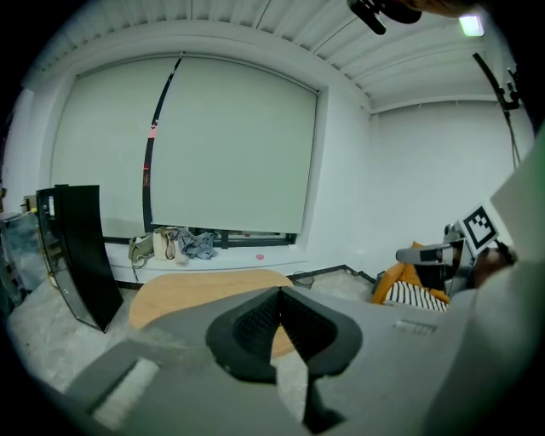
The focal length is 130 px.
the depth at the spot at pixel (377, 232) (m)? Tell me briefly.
1.57m from the camera.
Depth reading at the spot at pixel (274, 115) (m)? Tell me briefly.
Maybe 1.15m.
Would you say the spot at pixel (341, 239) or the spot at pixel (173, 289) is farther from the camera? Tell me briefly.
The spot at pixel (341, 239).
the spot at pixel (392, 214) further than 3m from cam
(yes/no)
No
